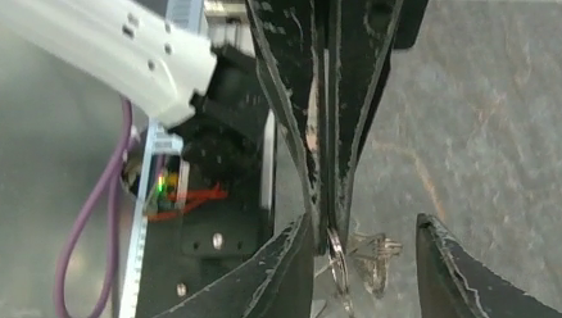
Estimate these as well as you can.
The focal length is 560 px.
(1) is the spot at x=431, y=241 further away than 0.06 meters from cam
Solution: Yes.
(2) Figure out whether the spot at x=557, y=286 or the spot at x=526, y=41 is nearer the camera.
Solution: The spot at x=557, y=286.
(3) Camera-to-spot at x=498, y=168 range, in m?
Solution: 0.550 meters.
(4) Find the distance between the spot at x=536, y=208 and the camera. (Unit: m)
Solution: 0.528 meters.
(5) Measure how far the spot at x=557, y=286 and the spot at x=498, y=168 are from each other. (Unit: m)
Solution: 0.131 meters.
(6) what is distance of the spot at x=58, y=176 to the camera
(Unit: m)
Solution: 0.575 meters.
(7) Depth estimate for the spot at x=288, y=217, please. (Unit: m)
Solution: 0.543 meters.
(8) How much distance lies between the spot at x=288, y=217 and the spot at x=431, y=241, point to point, in m?
Solution: 0.424 meters.
